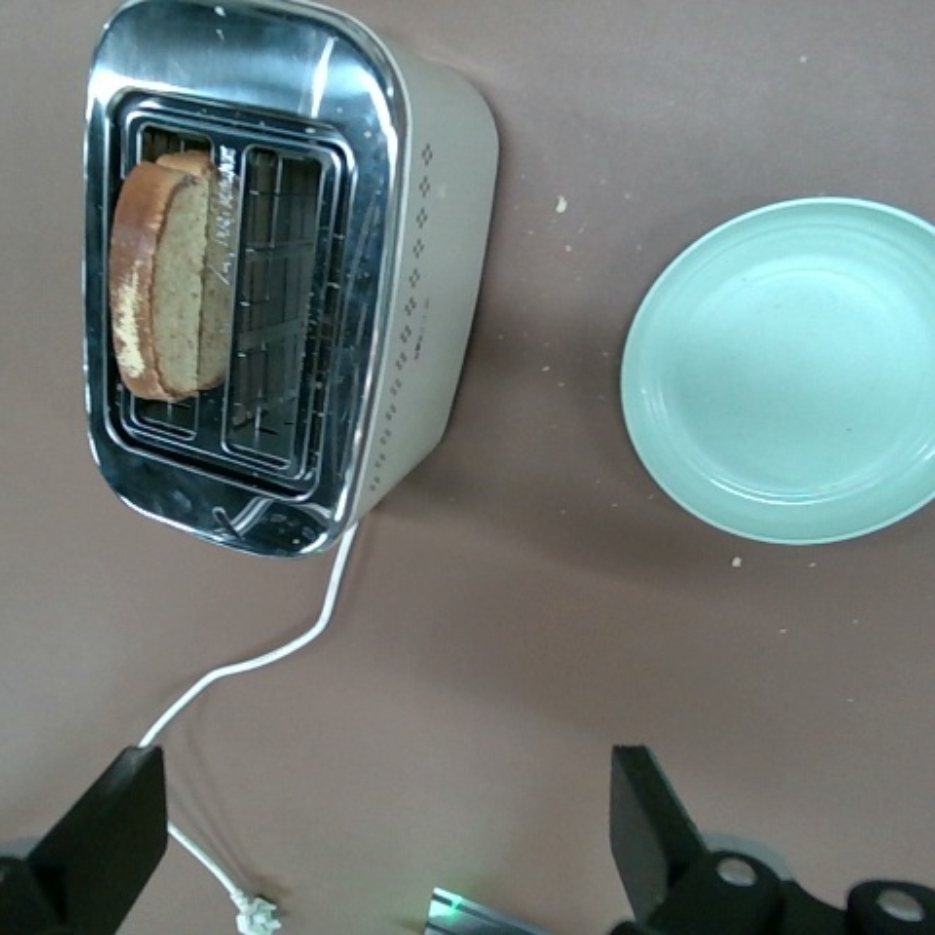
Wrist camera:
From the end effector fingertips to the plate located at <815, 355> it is 38 centimeters.
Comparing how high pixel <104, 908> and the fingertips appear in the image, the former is lower.
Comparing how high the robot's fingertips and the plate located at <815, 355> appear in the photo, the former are lower.
